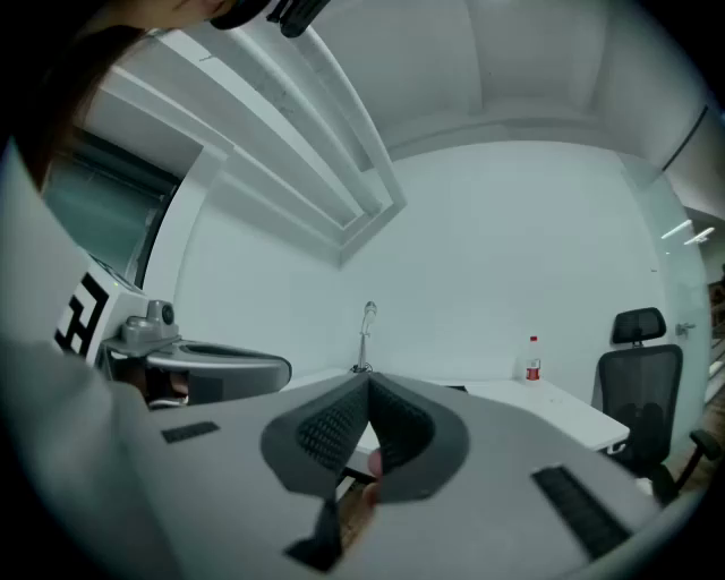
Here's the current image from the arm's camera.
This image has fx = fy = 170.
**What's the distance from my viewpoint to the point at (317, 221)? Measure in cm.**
~110.0 centimetres

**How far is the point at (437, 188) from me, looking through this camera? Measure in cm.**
~101.5 centimetres

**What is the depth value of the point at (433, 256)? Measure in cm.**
~95.3 centimetres

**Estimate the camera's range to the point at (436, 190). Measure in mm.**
~1015 millimetres

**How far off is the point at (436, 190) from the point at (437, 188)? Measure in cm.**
~2.1 centimetres

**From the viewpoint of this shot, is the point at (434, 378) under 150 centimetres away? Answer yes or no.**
yes

